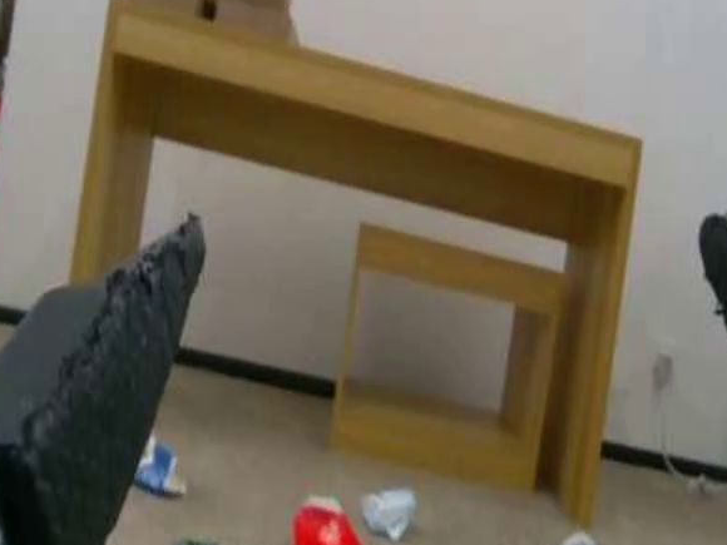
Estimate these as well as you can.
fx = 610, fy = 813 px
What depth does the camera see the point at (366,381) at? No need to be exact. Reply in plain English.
I'd say 2.1 meters.

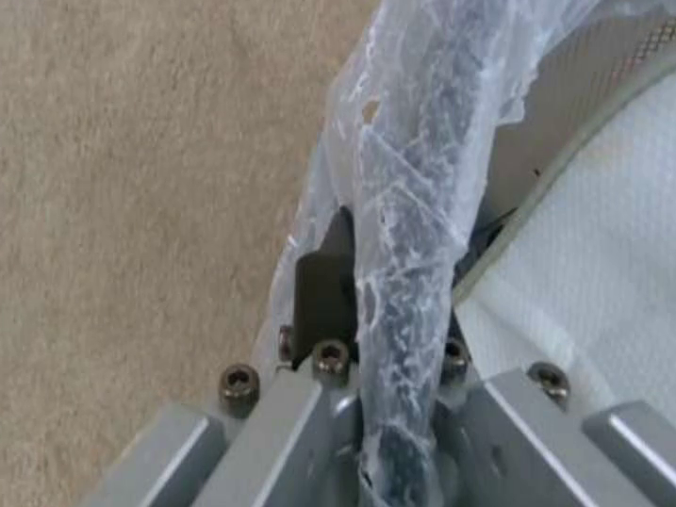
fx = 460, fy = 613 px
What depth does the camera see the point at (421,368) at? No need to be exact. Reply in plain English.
I'd say 0.1 meters.

